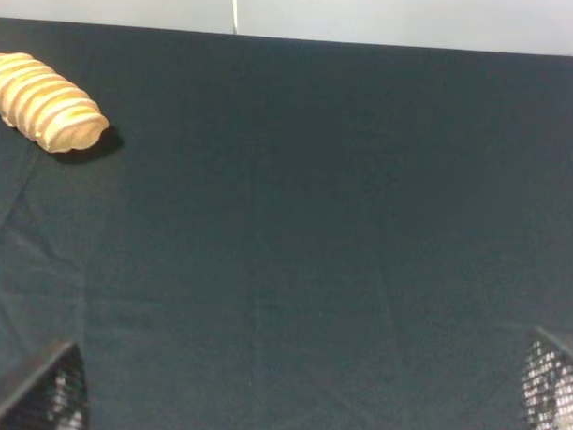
Question: Depth reading at pixel (57, 14)? Measure in inches. Round it. Answer in a sentence.
Answer: I'd estimate 26 inches.

Question: For my depth test, please say which of pixel (559, 30) and pixel (550, 171) is the farther object. Answer in a sentence.
Answer: Pixel (559, 30) is farther.

Question: in the picture how much farther away pixel (168, 62) is than pixel (42, 270)
Measure in inches. Round it. Tell me briefly.
Answer: Looks like 7 inches.

